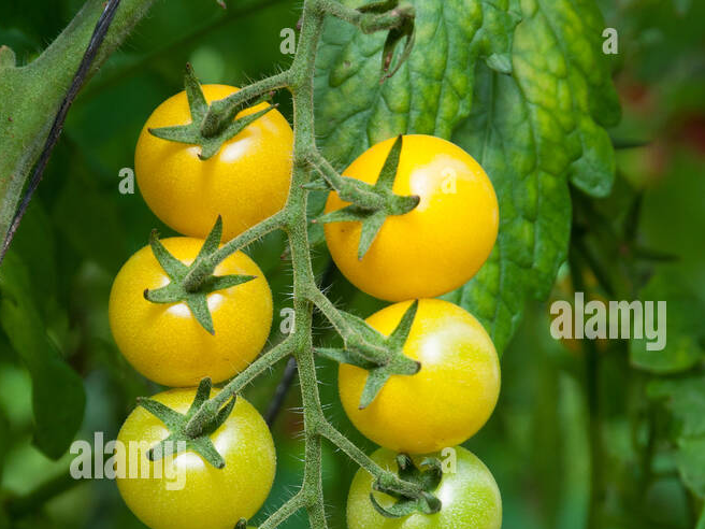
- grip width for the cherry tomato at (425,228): 2.7 centimetres
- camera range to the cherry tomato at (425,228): 30.2 centimetres
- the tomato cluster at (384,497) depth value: 30.7 centimetres
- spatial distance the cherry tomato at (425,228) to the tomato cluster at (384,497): 4.3 centimetres
